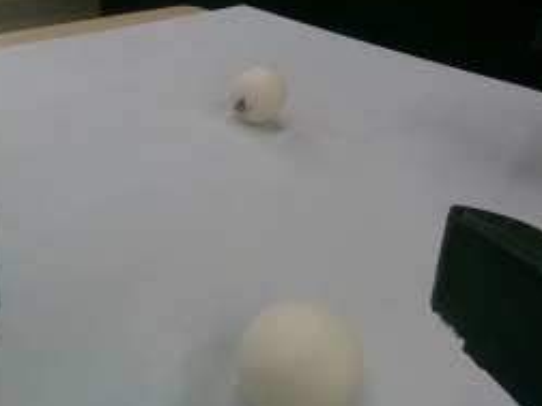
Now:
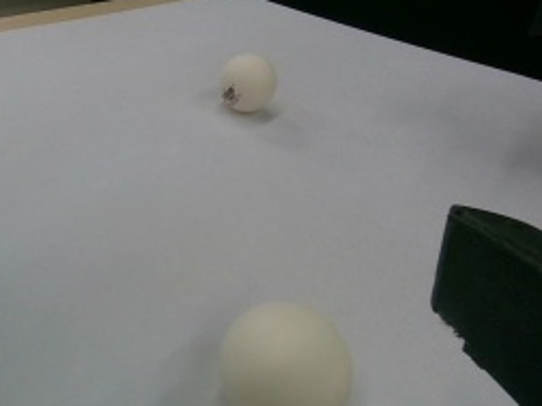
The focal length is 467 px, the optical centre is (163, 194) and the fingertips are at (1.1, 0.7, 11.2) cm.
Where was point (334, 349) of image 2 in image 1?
[348, 348]
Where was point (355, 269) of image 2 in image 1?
[365, 274]
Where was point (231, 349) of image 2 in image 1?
[248, 347]
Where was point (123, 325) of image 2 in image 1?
[139, 325]
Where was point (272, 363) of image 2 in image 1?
[288, 359]
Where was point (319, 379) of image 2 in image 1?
[333, 374]
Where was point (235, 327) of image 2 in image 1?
[251, 327]
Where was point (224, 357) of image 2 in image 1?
[241, 355]
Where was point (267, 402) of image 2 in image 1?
[284, 397]
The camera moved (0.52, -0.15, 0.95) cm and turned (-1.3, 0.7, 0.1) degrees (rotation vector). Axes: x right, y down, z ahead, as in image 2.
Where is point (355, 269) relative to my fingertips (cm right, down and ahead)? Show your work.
Same point in image 1: (365, 274)
Lens distortion: small
Corrected for the turn = (365, 274) rotated by (1.3, -0.7, -0.1) degrees = (358, 262)
Disparity in y = 262 − 269 = -7 px, too small to triangulate
Depth by eye ≈ 21.3 cm
Right of the camera = (x − centre x) × depth / focal length = (355 − 163) × 21.3 / 467 = 8.8 cm
Down from the camera = (y − centre y) × depth / focal length = (269 − 194) × 21.3 / 467 = 3.4 cm
From the fingertips = (right, down, depth) − fingertips = (8.8, 3.4, 21.3) − (1.1, 0.7, 11.2) = (7.7, 2.7, 10.1) cm
Is that point where the fingertips would close? no
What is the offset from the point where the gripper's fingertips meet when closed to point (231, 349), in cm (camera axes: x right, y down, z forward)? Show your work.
Same point in image 1: (248, 347)
Lens distortion: small
Corrected for the turn = (248, 347) rotated by (1.3, -0.7, -0.1) degrees = (242, 335)
Disparity in y = 335 − 349 = -14 px
Pixels from centre = 335 − 194 = 141 px
Depth = (focal length × move down − pixels from centre × move ahead) / disparity = (467 × (-0.15) − 141 × 0.95) / (-14) = (-70.05 − 133.95) / (-14) = -204 / (-14) = 14.6 cm
Right of the camera = (x − centre x) × depth / focal length = (231 − 163) × 14.6 / 467 = 2.1 cm
Down from the camera = (y − centre y) × depth / focal length = (349 − 194) × 14.6 / 467 = 4.8 cm
From the fingertips = (right, down, depth) − fingertips = (2.1, 4.8, 14.6) − (1.1, 0.7, 11.2) = (1.0, 4.1, 3.4) cm
Is that point where the fingertips would close? no
